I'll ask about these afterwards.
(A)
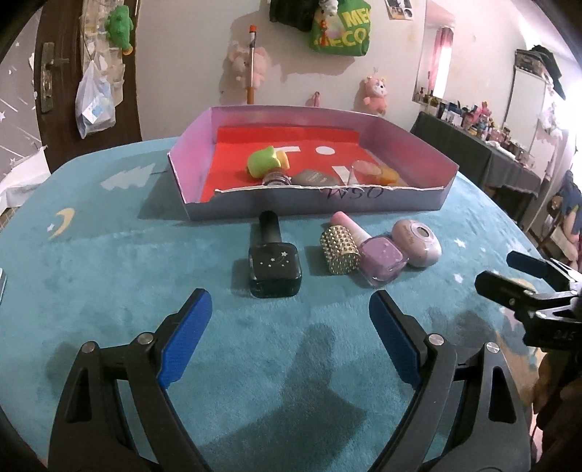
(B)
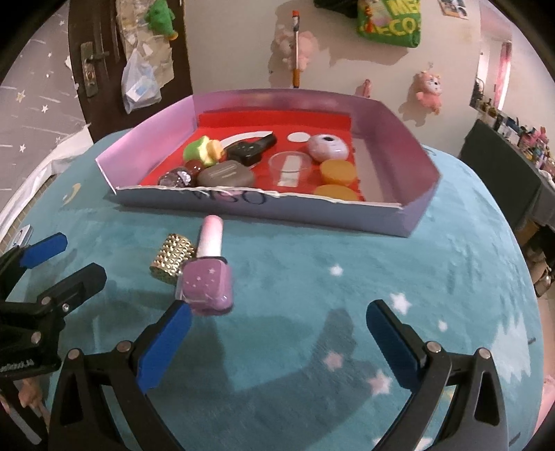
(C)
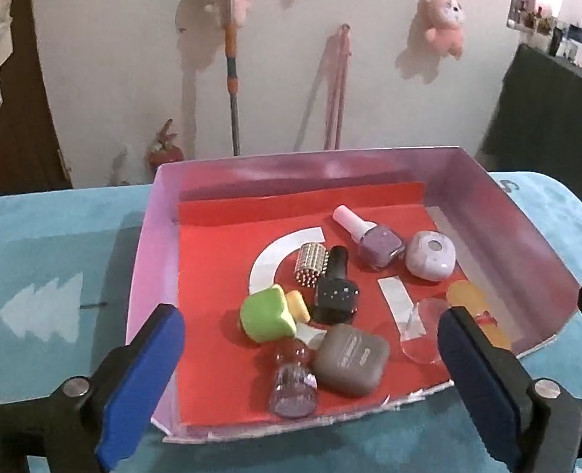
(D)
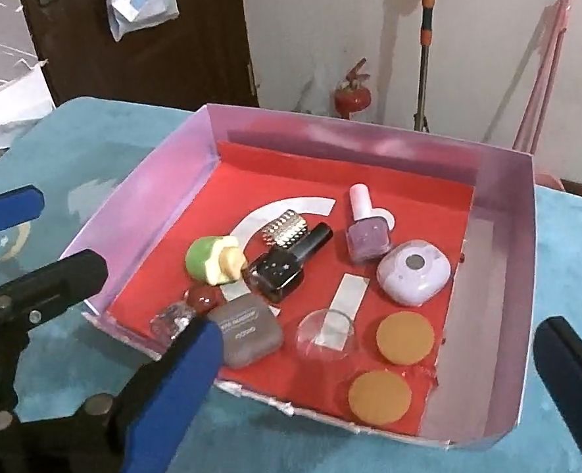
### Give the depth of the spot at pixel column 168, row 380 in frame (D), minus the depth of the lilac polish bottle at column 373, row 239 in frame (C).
-24.5 centimetres

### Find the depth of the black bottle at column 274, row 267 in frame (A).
around 14.2 centimetres

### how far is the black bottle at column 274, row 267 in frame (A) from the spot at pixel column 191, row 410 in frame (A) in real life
around 10.4 centimetres

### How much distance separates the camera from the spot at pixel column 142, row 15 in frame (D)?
around 82.4 centimetres

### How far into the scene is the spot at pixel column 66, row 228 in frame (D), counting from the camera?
around 40.4 centimetres

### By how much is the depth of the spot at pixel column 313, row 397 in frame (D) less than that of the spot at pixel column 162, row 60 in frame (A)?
56.5 centimetres

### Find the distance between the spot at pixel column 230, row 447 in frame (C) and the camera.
around 21.1 centimetres

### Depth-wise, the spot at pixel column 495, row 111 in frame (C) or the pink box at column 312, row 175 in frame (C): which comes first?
the pink box at column 312, row 175 in frame (C)

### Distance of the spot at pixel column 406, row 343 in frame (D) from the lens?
around 24.7 centimetres

